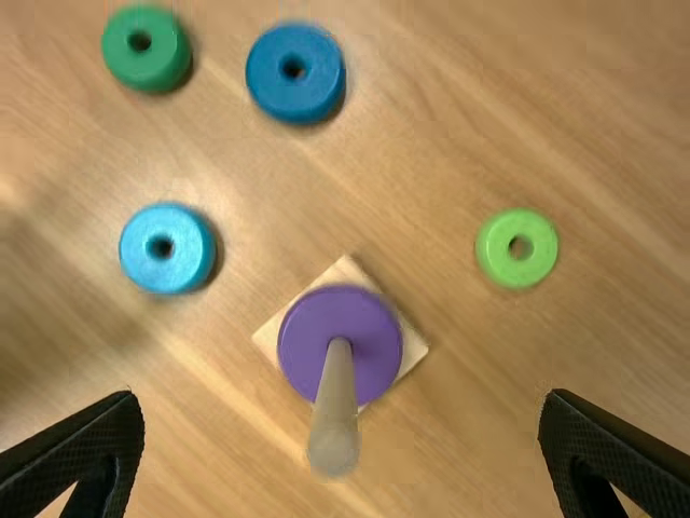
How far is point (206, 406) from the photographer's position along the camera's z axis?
0.292 metres

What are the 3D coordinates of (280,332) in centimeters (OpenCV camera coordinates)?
(-3.5, 4.4, 25.4)

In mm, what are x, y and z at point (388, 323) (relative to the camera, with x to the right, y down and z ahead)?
(30, 38, 252)

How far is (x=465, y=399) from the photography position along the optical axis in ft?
0.954

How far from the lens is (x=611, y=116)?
0.291m

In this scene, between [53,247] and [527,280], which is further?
[53,247]

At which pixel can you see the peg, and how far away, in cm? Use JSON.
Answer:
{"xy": [335, 394], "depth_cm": 14.7}

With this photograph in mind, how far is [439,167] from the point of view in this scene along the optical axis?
0.292 m

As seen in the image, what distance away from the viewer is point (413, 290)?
0.292 meters

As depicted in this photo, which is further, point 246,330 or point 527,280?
point 246,330

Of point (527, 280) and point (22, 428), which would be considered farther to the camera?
point (22, 428)

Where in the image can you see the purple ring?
(373, 335)

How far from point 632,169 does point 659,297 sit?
0.300 ft

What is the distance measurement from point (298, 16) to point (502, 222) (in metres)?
0.202

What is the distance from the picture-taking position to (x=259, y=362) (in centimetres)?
29.2

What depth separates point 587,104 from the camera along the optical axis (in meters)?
0.291

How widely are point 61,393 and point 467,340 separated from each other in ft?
0.944

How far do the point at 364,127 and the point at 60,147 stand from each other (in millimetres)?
216

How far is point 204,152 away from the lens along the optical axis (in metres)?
0.294
